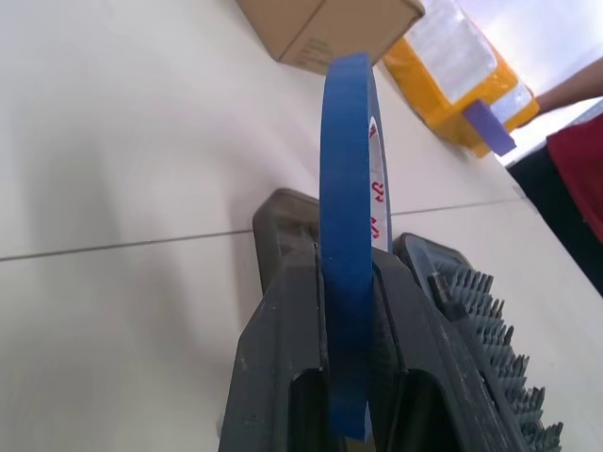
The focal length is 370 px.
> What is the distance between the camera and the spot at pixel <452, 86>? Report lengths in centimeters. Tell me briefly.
The estimated depth of the spot at pixel <452, 86> from the camera is 42.1 cm.
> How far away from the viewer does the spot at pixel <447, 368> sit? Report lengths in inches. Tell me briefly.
From where the picture was taken, the spot at pixel <447, 368> is about 2.3 in away.
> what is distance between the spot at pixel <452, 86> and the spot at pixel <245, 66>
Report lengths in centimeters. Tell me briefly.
distance from the spot at pixel <452, 86> to the spot at pixel <245, 66> is roughly 28.4 cm
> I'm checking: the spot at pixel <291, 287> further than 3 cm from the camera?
yep
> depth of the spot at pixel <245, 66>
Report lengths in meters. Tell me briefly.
Relative to the camera, the spot at pixel <245, 66> sits at a depth of 0.237 m.
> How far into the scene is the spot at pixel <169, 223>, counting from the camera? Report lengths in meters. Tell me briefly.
The spot at pixel <169, 223> sits 0.135 m from the camera.
